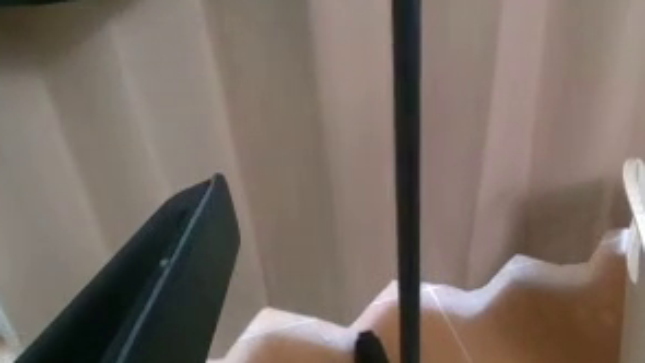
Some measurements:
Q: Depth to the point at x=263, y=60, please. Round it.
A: 81 centimetres from the camera.
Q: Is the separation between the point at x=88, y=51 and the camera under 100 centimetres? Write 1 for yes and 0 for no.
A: 1
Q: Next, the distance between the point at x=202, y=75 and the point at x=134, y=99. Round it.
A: My estimate is 9 centimetres.
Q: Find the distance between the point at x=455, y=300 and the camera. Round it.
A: The camera is 110 centimetres from the point at x=455, y=300.
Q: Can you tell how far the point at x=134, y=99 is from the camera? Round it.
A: Around 77 centimetres.
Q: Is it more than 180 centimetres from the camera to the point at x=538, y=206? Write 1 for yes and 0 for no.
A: 0
